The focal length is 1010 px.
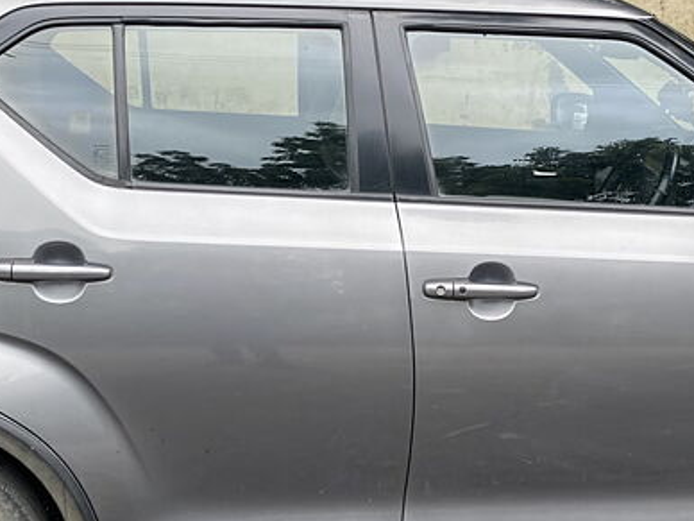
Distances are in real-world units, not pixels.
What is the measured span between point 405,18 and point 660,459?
1337 mm

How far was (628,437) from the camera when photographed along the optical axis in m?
2.59

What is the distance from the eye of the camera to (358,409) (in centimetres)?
253

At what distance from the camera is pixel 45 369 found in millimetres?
2462

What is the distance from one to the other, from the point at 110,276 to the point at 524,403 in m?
1.07

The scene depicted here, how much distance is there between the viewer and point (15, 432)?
8.06 feet

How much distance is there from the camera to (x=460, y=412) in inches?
100

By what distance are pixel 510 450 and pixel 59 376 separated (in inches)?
44.8

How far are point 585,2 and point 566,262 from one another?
0.72 metres

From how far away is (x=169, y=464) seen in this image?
2544 millimetres

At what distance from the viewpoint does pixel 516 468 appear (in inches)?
102

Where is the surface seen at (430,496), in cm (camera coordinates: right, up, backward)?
(22, -62, -262)

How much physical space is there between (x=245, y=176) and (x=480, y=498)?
1.04 metres

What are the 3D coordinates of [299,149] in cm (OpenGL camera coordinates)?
(-12, 28, -261)

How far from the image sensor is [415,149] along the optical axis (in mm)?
2593

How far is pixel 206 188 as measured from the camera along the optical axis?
2553mm

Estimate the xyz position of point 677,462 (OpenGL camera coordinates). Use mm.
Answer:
(878, -538, -2618)

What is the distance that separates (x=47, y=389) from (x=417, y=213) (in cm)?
100
